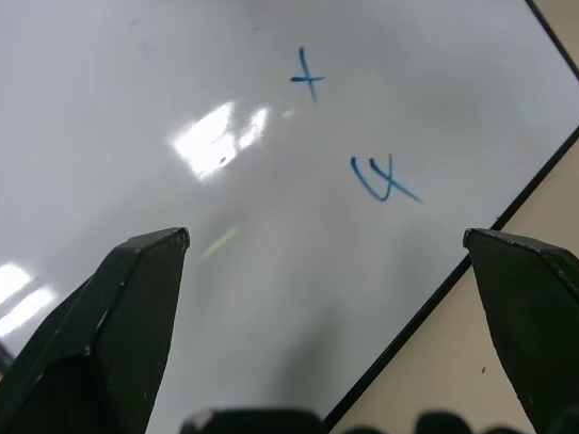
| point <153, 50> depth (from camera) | 15.6 cm |
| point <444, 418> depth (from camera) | 5.7 cm |
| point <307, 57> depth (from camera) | 17.6 cm |
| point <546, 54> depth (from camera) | 22.1 cm |
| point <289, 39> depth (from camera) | 17.4 cm |
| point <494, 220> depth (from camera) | 19.2 cm |
